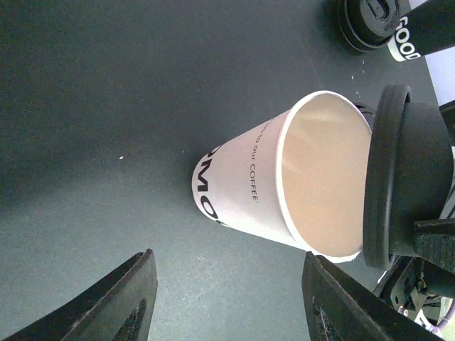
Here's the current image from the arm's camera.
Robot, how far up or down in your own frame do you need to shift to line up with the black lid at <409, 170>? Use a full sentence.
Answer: The vertical component of the black lid at <409, 170>'s offset from the gripper axis, in the wrist image, is 0.026 m up.
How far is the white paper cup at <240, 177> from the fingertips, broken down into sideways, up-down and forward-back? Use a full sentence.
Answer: For the tool tip to get to the white paper cup at <240, 177>, move it 0.005 m to the right, 0.003 m up and 0.064 m forward.
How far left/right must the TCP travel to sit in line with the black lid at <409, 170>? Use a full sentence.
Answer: The lateral shift required before the jaws line up with the black lid at <409, 170> is 0.068 m to the right.
